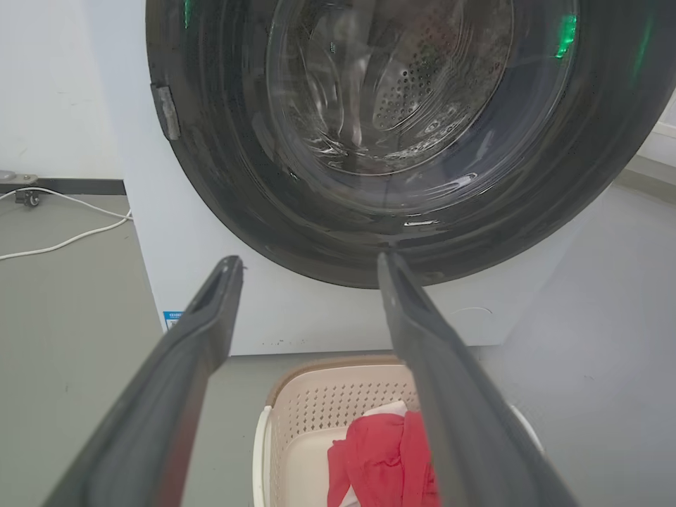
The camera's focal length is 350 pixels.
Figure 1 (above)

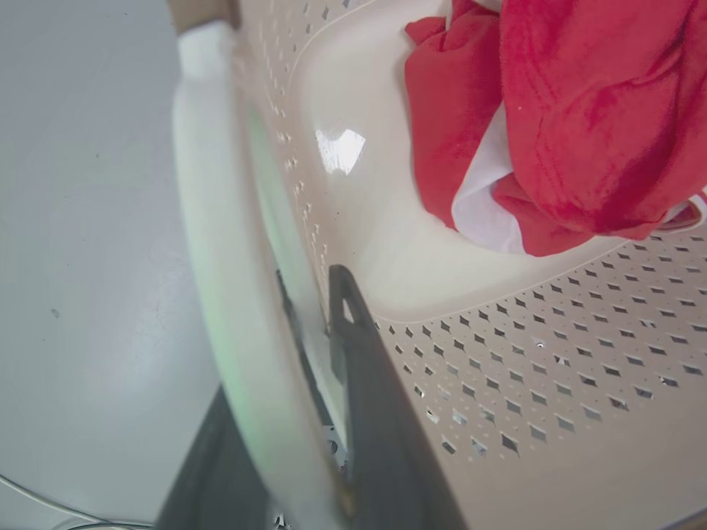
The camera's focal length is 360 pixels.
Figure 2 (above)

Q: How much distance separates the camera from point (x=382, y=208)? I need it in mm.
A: 272 mm
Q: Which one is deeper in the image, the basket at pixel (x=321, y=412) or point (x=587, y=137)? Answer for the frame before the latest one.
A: the basket at pixel (x=321, y=412)
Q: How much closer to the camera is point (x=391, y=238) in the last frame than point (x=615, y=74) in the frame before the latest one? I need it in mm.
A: 64 mm
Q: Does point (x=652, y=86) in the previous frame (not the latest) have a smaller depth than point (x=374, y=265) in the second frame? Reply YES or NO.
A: NO
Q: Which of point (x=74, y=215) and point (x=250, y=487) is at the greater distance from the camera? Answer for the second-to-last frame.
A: point (x=74, y=215)
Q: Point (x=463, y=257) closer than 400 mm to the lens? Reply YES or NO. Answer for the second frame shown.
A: YES
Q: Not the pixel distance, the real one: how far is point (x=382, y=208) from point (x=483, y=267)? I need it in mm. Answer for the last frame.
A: 96 mm
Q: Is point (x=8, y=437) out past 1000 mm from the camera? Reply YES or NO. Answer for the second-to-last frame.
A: NO
